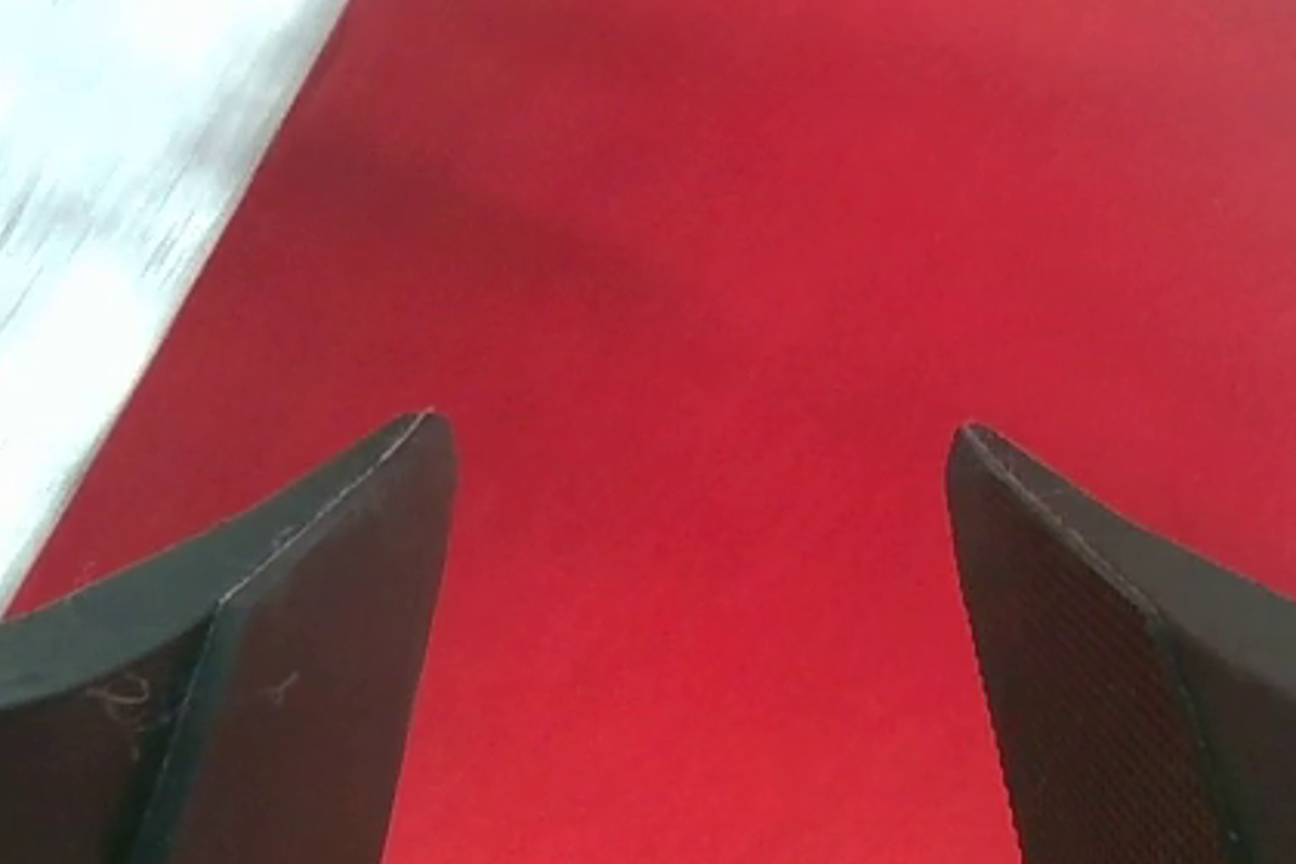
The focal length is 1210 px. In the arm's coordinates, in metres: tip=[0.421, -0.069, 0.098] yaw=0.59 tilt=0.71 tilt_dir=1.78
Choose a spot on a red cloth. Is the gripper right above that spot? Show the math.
Red cloth: pixel (797, 103)
Spot straight below the gripper: (563, 308)
Gap right in the image ≈ 0.043 m
Gap up in the image ≈ 0.036 m
Image right, in the arm's axes = (cos(yaw), sin(yaw)) = (cos(0.59), sin(0.59)) = (0.831, 0.556)
Image up, in the arm's axes = (-sin(yaw), cos(yaw)) = (-0.556, 0.831)
Move = gap right · image right + gap up · image up = 0.043 · (0.831, 0.556) + 0.036 · (-0.556, 0.831) = (0.016, 0.054) m
Goal = tip + move = (0.421, -0.069) + (0.016, 0.054) = (0.437, -0.015) m
Length of the move = √(0.016² + 0.054²) = 0.056 m
Lined up (within 0.02 m)? 0.056 ≥ 0.02, so no
